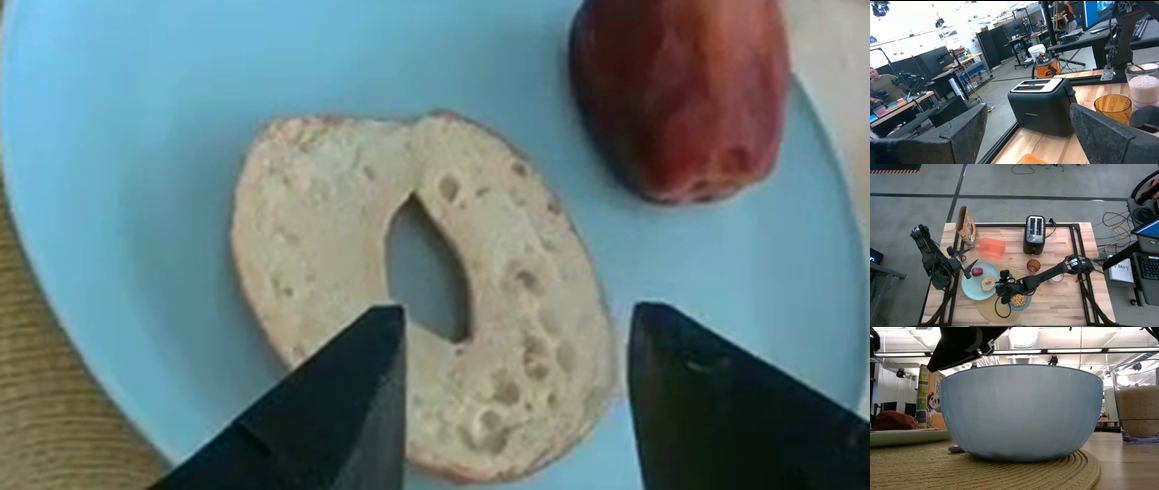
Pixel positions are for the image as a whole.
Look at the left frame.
### So which is further, pixel [250, 453] or the red apple @ [682, 62]? Tell me briefly.
Looks like the red apple @ [682, 62].

### Has pixel [592, 128] got more than 62 cm of space between it and the camera?
no

### How far is pixel [424, 178] from me, looking through this camera? Answer in a sentence.
It's roughly 24.5 cm from the lens.

### Depth check: which is nearer the camera, pixel [149, 149] or pixel [860, 352]? Tell me briefly.
Looks like pixel [149, 149].

